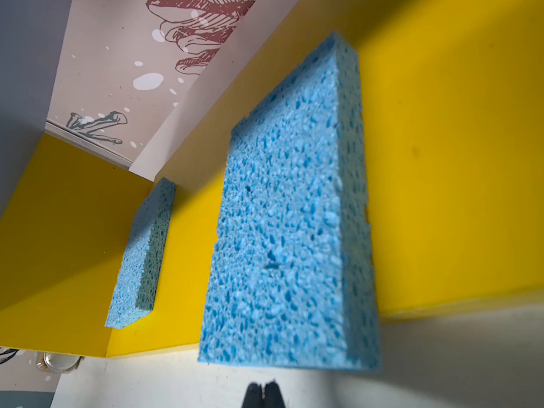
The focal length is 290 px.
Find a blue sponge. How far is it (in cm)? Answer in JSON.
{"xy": [292, 306], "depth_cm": 9.0}
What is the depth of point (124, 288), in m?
0.259
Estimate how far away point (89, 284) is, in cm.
29.8
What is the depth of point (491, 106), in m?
0.078
